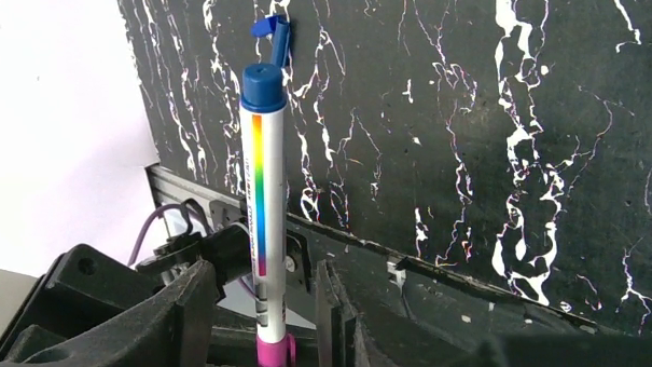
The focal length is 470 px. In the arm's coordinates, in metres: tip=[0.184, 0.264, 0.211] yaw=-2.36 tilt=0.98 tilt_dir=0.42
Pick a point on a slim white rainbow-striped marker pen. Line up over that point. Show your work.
Slim white rainbow-striped marker pen: pixel (262, 76)
Going straight down, the gripper lands at: (269, 268)
Offset right in the image: about 0.005 m
Offset up in the image: about 0.064 m
Image right, in the arm's axes = (cos(yaw), sin(yaw)) = (cos(-2.36), sin(-2.36)) = (-0.710, -0.704)
Image up, in the arm's axes = (-sin(yaw), cos(yaw)) = (0.704, -0.710)
Move = offset right * image right + offset up * image up = 0.005 * (-0.710, -0.704) + 0.064 * (0.704, -0.710) = (0.042, -0.049) m
Target = tip + move = (0.184, 0.264) + (0.042, -0.049) = (0.226, 0.215) m
Length of the move = sqrt(0.042^2 + (-0.049)^2) = 0.065 m
Lined up to begin with (within 0.02 m)? 0.065 >= 0.02, so no
